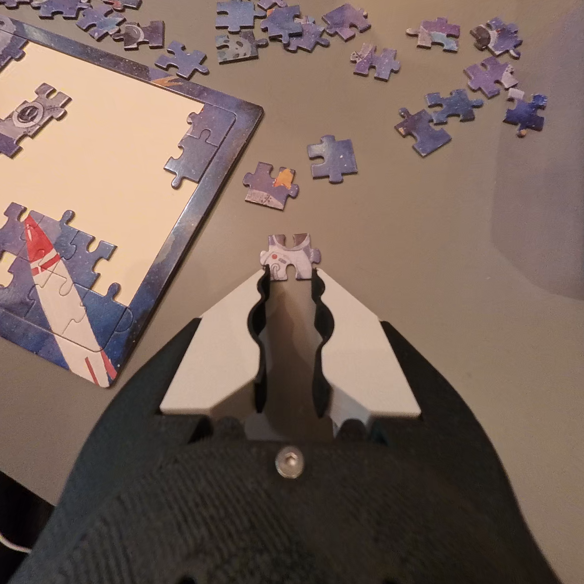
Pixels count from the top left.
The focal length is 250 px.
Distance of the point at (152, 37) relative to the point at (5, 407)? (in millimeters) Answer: Roughly 283 millimeters
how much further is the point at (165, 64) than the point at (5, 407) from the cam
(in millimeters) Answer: Roughly 54 millimeters
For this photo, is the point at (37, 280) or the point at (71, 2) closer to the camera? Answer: The point at (37, 280)
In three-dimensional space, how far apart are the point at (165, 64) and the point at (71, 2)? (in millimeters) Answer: Roughly 111 millimeters
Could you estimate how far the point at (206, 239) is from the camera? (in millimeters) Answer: Roughly 162 millimeters
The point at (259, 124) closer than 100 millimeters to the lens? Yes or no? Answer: No
